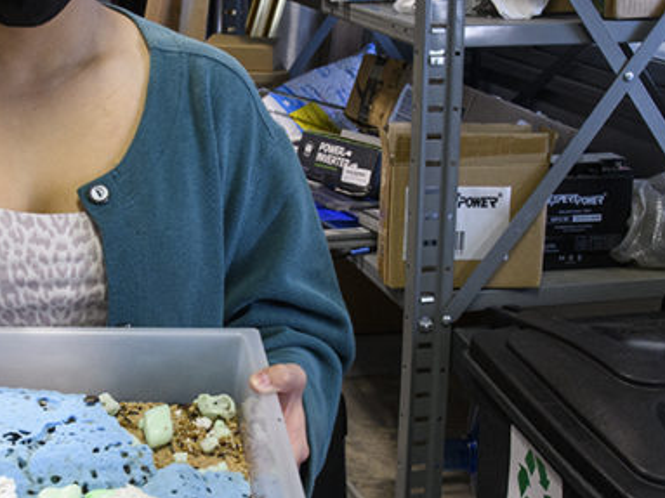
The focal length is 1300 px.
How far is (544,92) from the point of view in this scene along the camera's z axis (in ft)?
9.14

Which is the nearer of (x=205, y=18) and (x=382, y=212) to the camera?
(x=382, y=212)

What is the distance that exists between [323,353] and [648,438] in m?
0.47

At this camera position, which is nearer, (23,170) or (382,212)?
(23,170)

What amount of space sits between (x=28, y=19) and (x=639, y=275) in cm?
123

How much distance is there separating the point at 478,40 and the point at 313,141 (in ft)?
2.06

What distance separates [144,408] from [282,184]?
0.27m

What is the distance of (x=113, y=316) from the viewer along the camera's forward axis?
1.20m

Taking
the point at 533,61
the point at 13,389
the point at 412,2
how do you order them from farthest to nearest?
the point at 533,61, the point at 412,2, the point at 13,389

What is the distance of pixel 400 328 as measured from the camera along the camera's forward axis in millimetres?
3014

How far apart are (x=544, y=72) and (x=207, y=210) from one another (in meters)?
1.65

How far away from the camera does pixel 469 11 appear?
195cm

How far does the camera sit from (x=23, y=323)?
1.21 metres

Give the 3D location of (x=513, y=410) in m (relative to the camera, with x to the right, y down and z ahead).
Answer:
(0.23, 0.21, 1.77)

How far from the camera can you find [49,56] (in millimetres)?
1246

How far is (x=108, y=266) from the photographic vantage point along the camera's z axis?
1.18m

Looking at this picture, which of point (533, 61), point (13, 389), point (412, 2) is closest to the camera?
point (13, 389)

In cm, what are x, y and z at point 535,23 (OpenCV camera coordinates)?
(28, -31, 186)

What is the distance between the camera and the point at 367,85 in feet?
8.40

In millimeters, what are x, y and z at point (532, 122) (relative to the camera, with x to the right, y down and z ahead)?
(321, -207, 2185)

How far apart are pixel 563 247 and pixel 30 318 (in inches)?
45.0

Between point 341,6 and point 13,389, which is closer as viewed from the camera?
point 13,389

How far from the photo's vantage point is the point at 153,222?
1.19 metres
